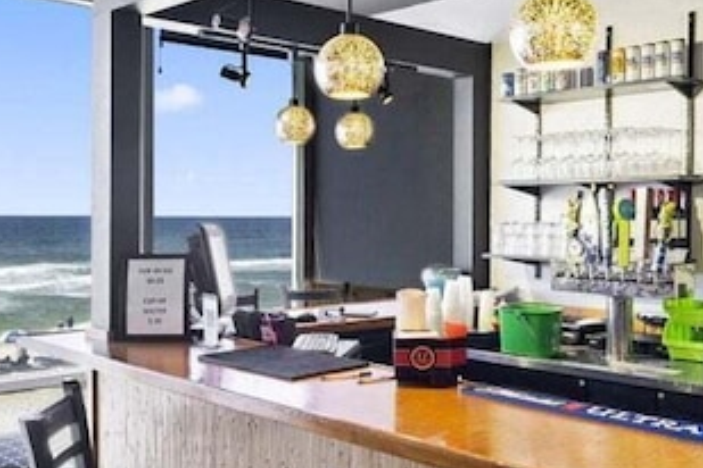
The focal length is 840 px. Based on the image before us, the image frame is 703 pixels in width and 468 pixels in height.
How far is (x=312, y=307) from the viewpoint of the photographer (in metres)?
4.51

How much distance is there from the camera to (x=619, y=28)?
14.2 ft

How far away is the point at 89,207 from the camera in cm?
366

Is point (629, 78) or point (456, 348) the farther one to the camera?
point (629, 78)

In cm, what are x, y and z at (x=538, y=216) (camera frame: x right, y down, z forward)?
(104, -10, 478)

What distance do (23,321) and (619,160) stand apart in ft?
49.8

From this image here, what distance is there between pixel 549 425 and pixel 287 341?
1.29 metres

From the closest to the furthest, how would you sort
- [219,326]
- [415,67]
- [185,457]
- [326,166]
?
[185,457] < [219,326] < [415,67] < [326,166]

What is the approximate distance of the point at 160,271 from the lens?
3198mm

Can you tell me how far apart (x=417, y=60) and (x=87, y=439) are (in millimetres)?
3246

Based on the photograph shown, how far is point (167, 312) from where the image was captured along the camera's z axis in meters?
3.17

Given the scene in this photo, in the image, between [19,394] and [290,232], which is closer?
[19,394]

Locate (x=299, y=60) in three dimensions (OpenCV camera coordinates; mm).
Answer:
(-351, -1146, 5467)

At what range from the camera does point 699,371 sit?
2879mm

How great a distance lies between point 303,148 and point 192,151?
0.97m

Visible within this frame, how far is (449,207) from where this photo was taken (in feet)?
17.3

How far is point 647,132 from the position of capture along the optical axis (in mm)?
4097

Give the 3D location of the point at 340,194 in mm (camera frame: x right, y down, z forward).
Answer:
(-89, -282, 5907)

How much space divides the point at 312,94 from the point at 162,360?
350 centimetres

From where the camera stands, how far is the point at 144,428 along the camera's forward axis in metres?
2.83

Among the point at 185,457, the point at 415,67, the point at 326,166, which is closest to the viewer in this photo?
the point at 185,457

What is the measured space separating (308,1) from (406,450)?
9.94ft

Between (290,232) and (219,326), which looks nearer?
(219,326)
